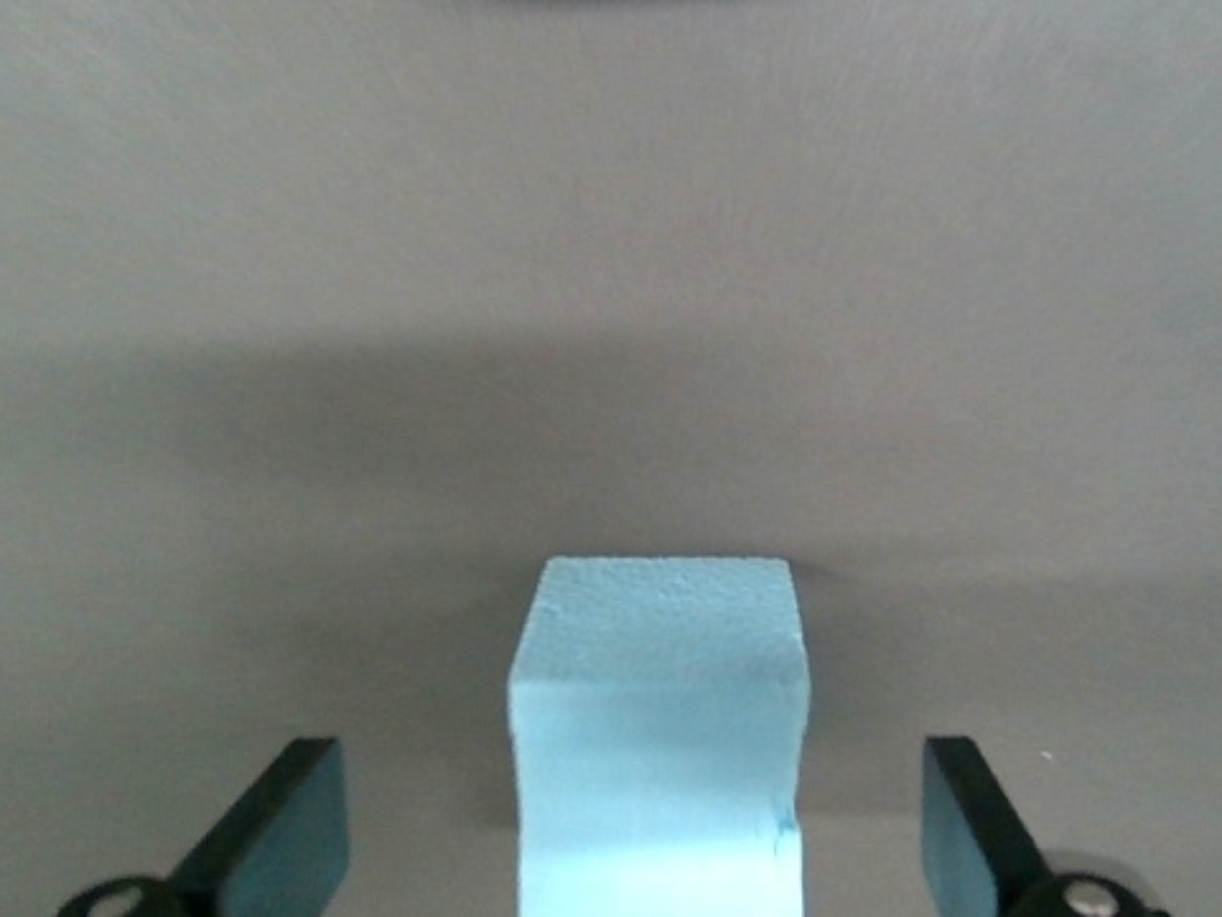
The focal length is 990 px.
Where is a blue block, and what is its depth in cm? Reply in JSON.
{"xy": [660, 747], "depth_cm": 18.1}
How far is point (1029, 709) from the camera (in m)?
0.249
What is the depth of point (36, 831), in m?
0.262
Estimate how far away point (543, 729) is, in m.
0.180
